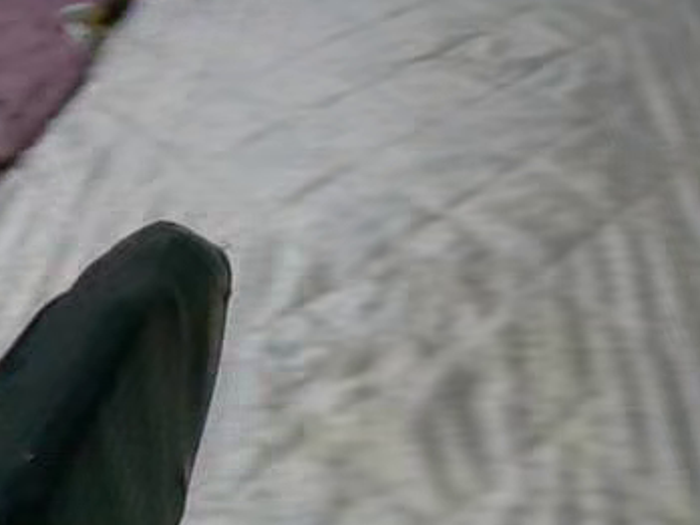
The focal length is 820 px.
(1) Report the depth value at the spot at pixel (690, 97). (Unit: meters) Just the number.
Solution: 0.720
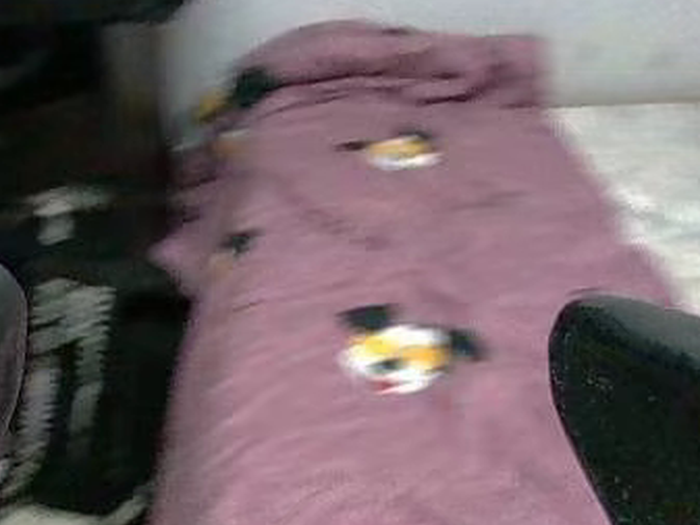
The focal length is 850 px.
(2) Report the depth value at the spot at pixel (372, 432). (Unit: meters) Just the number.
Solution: 0.668
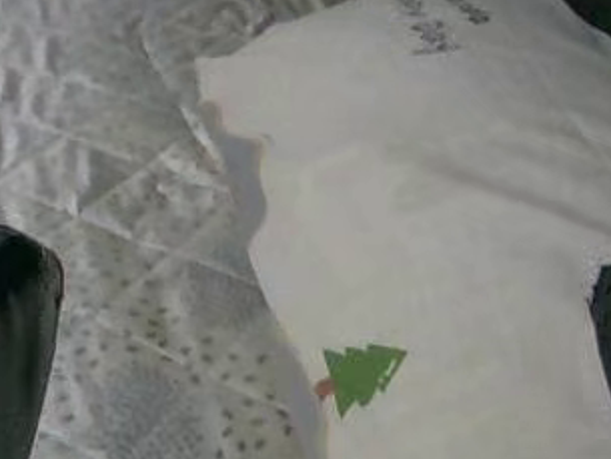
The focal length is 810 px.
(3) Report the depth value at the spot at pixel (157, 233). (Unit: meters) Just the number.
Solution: 0.687
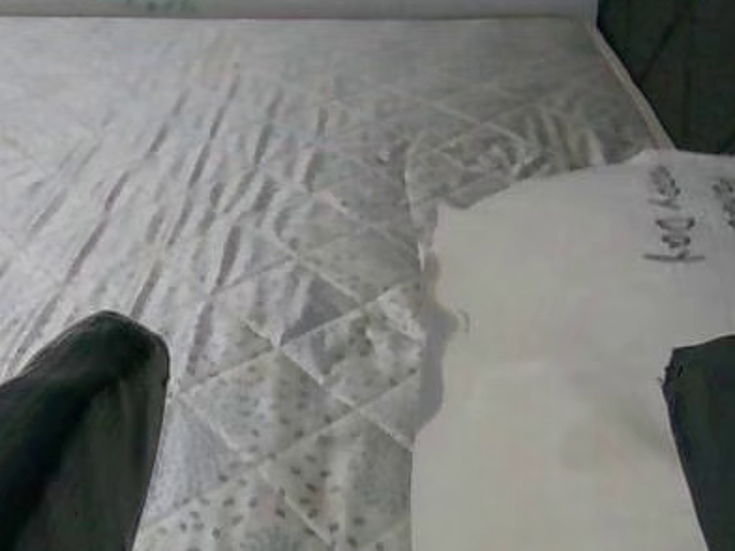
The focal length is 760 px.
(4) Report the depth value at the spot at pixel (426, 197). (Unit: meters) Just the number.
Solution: 0.859
